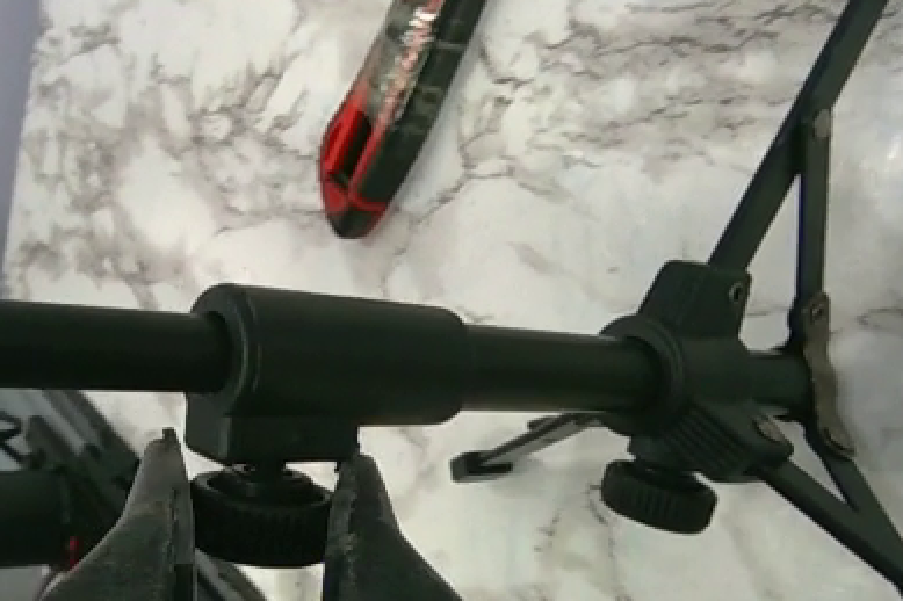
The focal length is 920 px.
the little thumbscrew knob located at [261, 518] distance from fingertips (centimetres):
3.6
